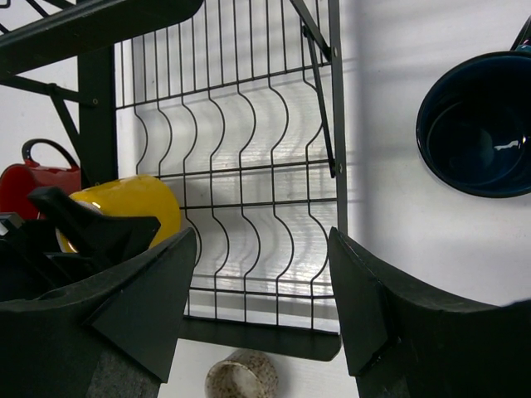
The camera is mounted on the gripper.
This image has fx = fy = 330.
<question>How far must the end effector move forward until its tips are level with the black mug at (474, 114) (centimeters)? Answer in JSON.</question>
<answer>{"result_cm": 15}</answer>
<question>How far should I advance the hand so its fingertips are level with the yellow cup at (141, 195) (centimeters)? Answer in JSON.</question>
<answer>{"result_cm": 12}</answer>
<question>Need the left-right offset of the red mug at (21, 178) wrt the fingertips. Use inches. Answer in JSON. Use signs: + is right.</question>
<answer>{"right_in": -12}</answer>
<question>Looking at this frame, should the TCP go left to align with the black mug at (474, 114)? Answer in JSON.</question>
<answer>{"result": false}</answer>
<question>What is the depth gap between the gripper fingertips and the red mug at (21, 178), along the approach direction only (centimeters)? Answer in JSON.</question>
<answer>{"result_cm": 20}</answer>
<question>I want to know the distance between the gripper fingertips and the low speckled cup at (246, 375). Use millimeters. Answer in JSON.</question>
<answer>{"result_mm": 274}</answer>
